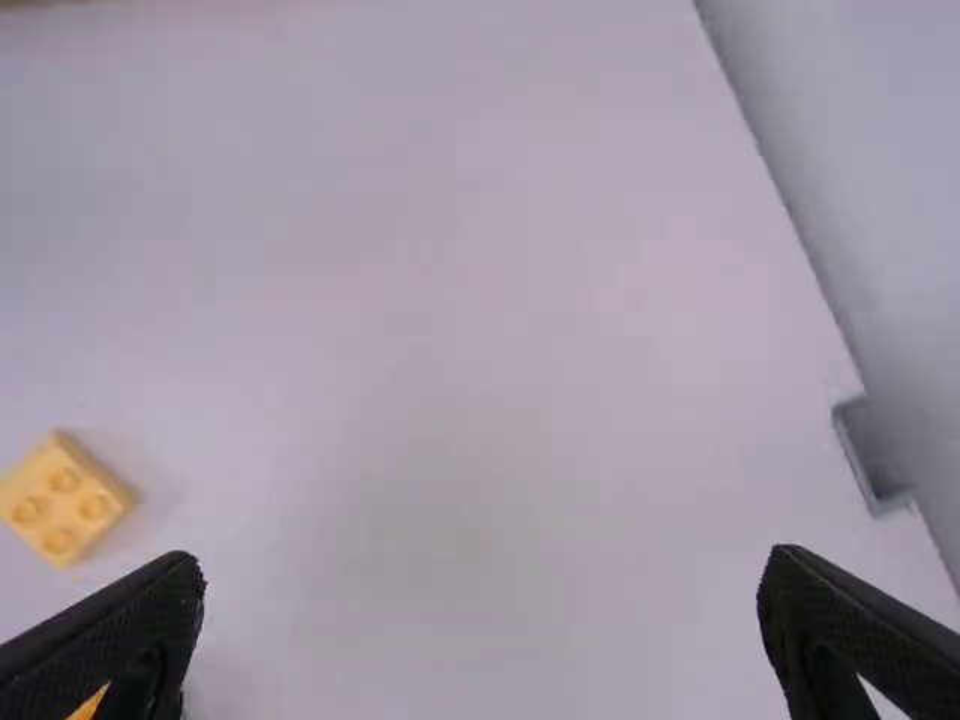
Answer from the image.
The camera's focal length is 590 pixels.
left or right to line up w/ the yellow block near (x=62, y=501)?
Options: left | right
left

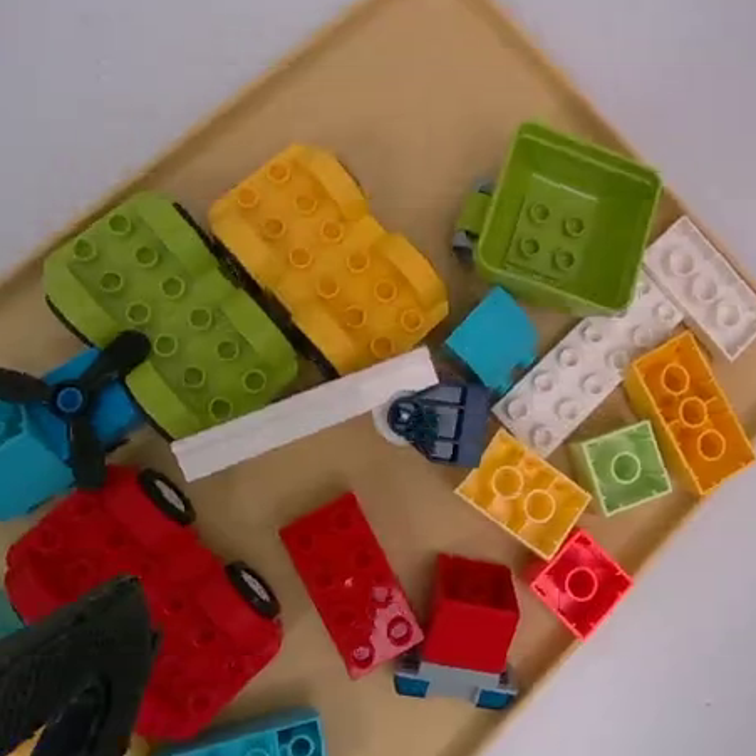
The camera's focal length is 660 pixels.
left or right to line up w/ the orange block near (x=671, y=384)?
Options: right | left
right

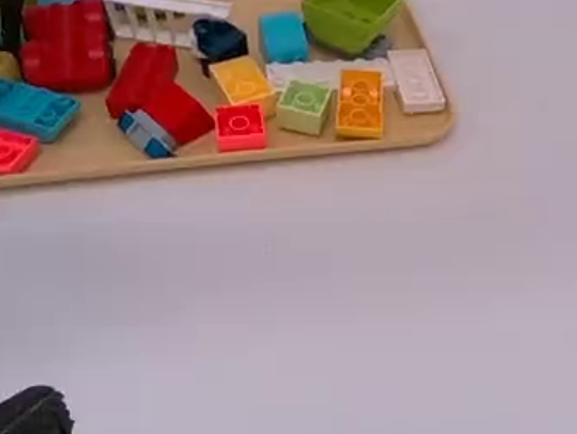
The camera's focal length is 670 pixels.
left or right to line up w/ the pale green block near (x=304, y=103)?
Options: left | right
left

